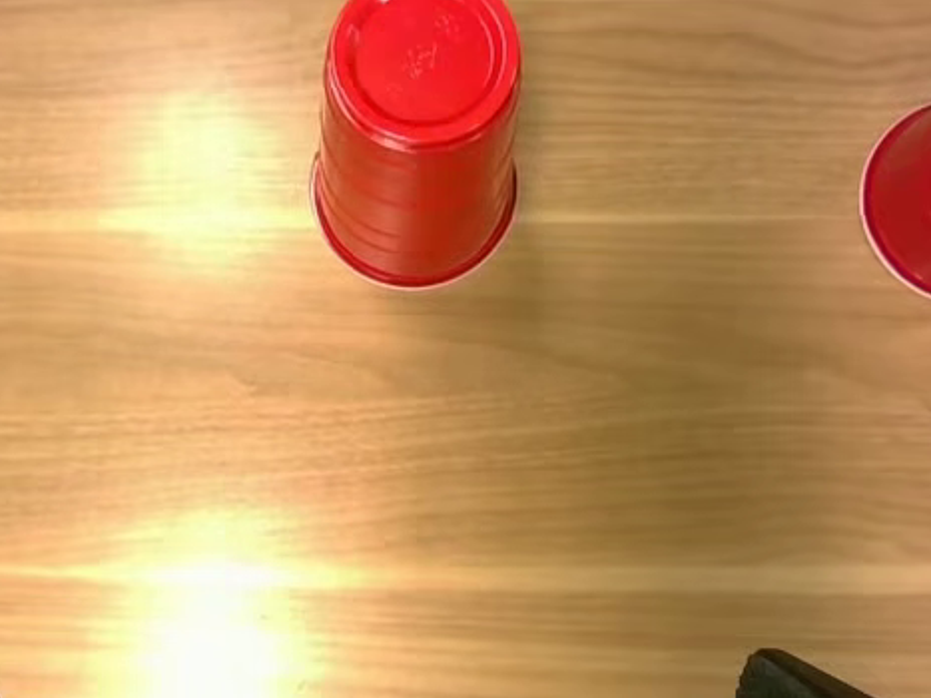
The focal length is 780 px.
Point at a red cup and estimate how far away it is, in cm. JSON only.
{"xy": [413, 168], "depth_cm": 26.3}
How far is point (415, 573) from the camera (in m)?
0.350
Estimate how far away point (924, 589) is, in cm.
34.1
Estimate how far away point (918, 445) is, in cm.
34.6
